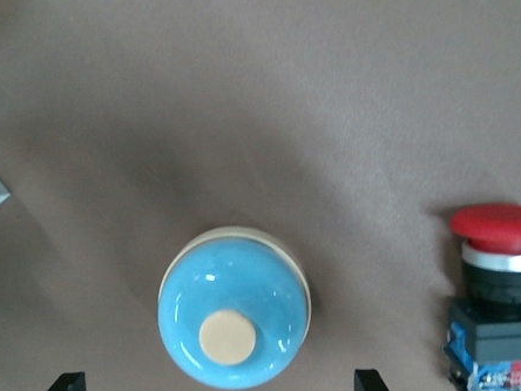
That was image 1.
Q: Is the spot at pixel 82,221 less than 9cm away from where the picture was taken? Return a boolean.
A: false
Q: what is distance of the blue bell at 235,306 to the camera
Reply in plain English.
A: The image puts the blue bell at 235,306 at a depth of 15.8cm.
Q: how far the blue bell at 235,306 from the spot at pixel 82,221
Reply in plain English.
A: The direct distance between the blue bell at 235,306 and the spot at pixel 82,221 works out to 8.2cm.
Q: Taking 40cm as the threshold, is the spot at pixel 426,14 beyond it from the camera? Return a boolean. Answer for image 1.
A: false
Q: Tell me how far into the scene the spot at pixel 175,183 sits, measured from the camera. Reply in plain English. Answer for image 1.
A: The spot at pixel 175,183 has a depth from the camera of 19.2cm.
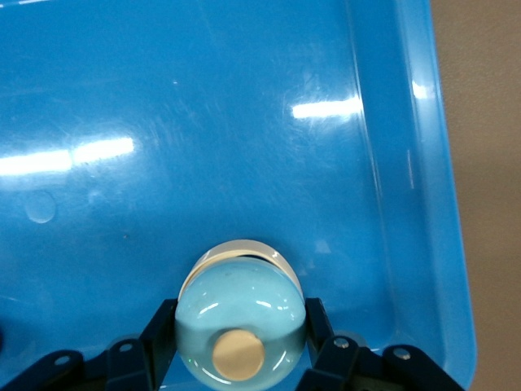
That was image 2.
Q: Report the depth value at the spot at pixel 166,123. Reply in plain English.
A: The spot at pixel 166,123 is at a depth of 15.9cm.
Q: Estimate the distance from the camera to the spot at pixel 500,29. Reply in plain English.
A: In this image, the depth of the spot at pixel 500,29 is roughly 15.9cm.
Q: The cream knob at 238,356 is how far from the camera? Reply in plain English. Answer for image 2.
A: Relative to the camera, the cream knob at 238,356 sits at a depth of 11.5cm.
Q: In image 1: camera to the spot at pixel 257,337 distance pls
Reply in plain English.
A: The spot at pixel 257,337 has a depth from the camera of 15.9cm.
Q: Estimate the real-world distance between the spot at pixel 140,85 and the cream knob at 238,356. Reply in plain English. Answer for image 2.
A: distance from the spot at pixel 140,85 to the cream knob at 238,356 is roughly 13.3cm
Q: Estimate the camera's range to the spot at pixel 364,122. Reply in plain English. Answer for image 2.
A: By my estimate, the spot at pixel 364,122 is 15.8cm from the camera.
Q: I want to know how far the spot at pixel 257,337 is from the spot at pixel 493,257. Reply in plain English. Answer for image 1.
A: The direct distance between the spot at pixel 257,337 and the spot at pixel 493,257 works out to 8.8cm.
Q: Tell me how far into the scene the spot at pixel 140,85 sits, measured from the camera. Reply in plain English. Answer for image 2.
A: Seen from the camera, the spot at pixel 140,85 lies at a depth of 15.7cm.
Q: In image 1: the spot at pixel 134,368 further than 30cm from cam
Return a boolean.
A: false
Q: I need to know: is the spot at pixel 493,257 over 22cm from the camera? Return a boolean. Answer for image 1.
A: false
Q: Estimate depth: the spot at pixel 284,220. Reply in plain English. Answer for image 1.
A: The camera sees the spot at pixel 284,220 at a depth of 19.1cm.
